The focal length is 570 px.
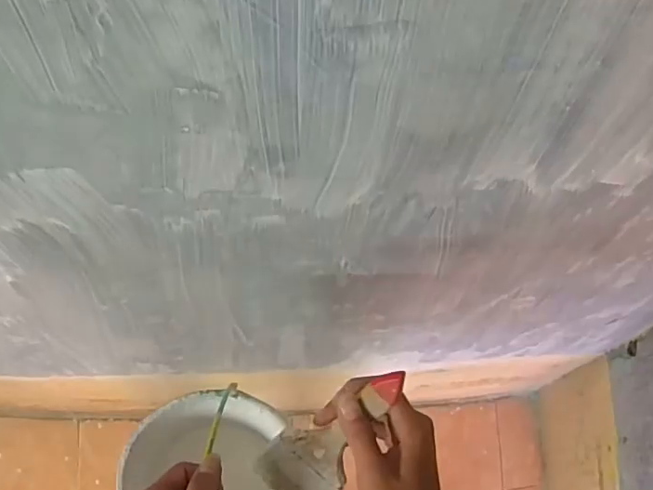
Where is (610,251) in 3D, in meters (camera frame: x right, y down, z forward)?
(0.403, 0.004, 0.732)

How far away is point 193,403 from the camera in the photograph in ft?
1.739

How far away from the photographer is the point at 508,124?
1.490 feet

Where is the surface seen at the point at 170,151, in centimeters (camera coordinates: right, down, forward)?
(-12.3, -7.6, 44.3)

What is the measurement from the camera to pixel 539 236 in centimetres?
66.7

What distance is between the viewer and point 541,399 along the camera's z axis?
157.4 centimetres

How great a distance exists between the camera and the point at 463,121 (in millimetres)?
449

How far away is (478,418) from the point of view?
5.311ft

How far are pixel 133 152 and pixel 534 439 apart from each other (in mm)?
1513

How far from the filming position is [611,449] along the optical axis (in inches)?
48.47

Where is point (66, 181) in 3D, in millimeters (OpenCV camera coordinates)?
(-222, -57, 457)

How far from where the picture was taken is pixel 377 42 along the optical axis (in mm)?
361

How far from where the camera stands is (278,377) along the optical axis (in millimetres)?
1099
